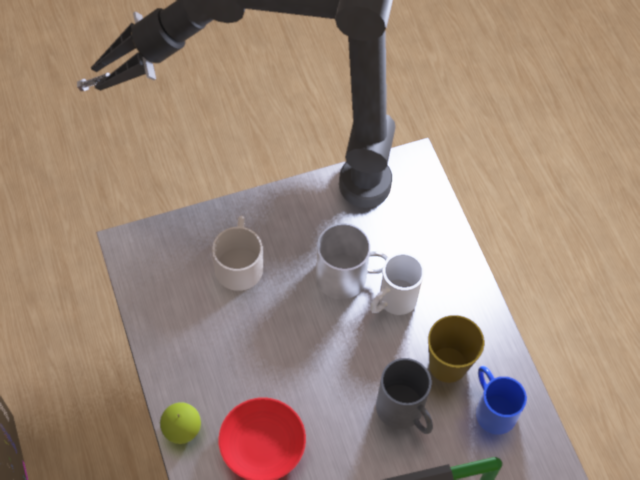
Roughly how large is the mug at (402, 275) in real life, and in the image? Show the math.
True size ≈ 10.7 cm
Endpoints: (391, 312), (410, 254)
Size in the image = √((410 − 391)² + (312 − 254)²) = 61 px
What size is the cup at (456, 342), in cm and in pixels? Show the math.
True size ≈ 10.6 cm
Endpoints: (456, 315), (456, 380)
Size in the image = 380 − 315 = 65 px
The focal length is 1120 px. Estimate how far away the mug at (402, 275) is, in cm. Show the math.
Depth = focal length × true size / size in the image = 1120 × 10.7 / 61 = 196.5 cm
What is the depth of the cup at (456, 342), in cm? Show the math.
Depth = focal length × true size / size in the image = 1120 × 10.6 / 65 = 182.6 cm
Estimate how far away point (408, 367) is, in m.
1.790
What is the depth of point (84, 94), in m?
2.999
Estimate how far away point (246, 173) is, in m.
2.895
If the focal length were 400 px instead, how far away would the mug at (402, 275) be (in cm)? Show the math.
Depth = focal length × true size / size in the image = 400 × 10.7 / 61 = 70.2 cm
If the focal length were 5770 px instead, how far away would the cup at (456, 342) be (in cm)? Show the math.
Depth = focal length × true size / size in the image = 5770 × 10.6 / 65 = 941.0 cm
